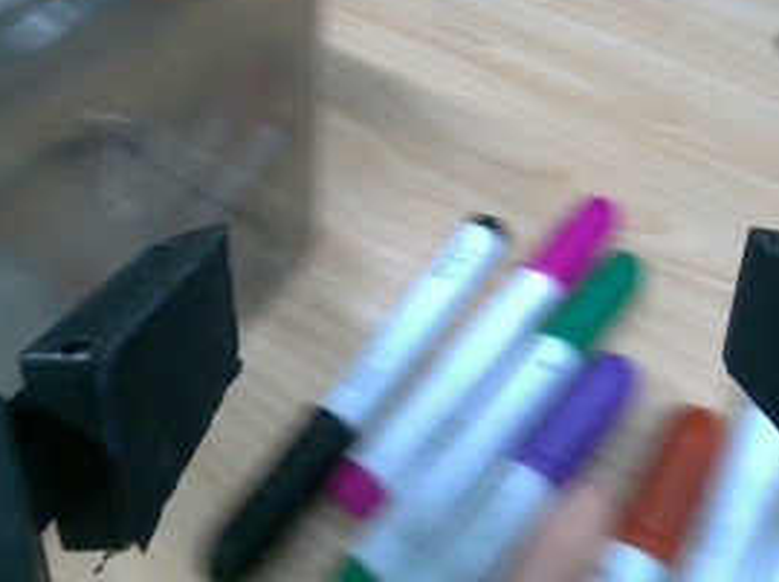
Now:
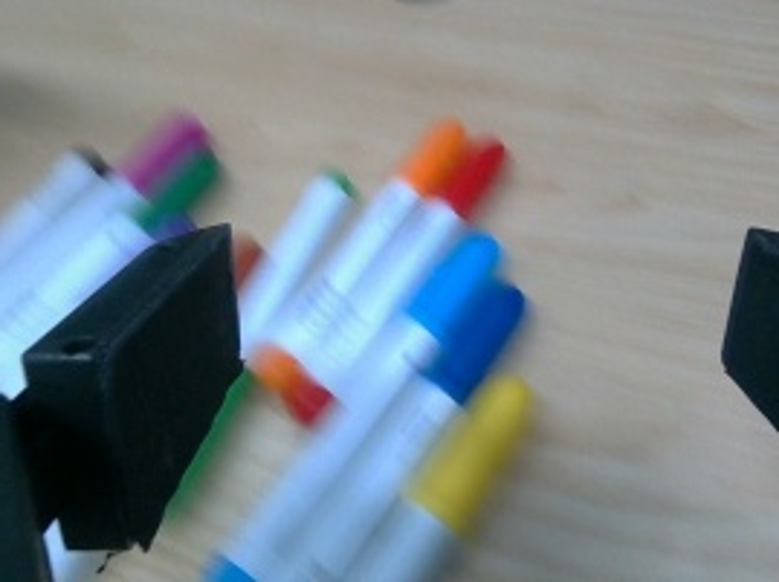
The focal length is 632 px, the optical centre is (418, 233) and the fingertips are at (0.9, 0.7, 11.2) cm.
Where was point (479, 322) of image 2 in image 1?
out of view
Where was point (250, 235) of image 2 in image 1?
[696, 397]
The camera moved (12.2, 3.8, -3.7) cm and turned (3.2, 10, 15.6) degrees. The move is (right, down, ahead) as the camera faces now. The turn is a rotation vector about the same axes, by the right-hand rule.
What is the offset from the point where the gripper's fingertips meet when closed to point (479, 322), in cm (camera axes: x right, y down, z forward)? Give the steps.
Same point in image 1: out of view, so can't triangulate
Depth by eye ≈ 19.6 cm
Right of the camera = (x - centre x) * depth / focal length = (479 - 418) * 19.6 / 632 = 1.9 cm
Down from the camera = (y - centre y) * depth / focal length = (322 - 233) * 19.6 / 632 = 2.8 cm
Offset = (right, down, depth) - fingertips = (1.9, 2.8, 19.6) - (0.9, 0.7, 11.2) = (1.0, 2.1, 8.4) cm
Would the fingertips close on that exact spot? no
